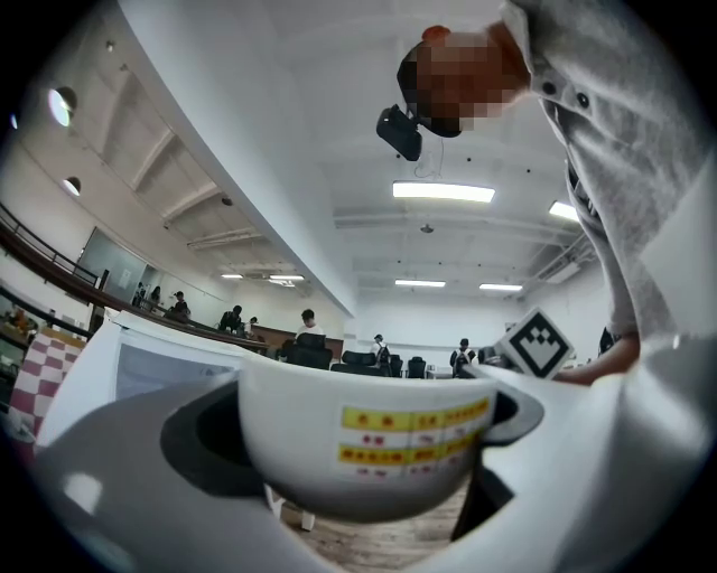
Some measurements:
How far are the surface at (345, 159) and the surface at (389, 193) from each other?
Around 94 cm.
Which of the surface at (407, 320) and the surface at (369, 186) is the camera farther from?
It's the surface at (407, 320).
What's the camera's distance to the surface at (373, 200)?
The surface at (373, 200) sits about 295 cm away.
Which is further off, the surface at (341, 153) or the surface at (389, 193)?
The farther one is the surface at (389, 193).
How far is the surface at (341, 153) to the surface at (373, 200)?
approx 103 cm
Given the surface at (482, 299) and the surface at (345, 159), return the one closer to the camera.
The surface at (345, 159) is in front.
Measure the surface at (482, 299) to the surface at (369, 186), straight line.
I get 518 cm.
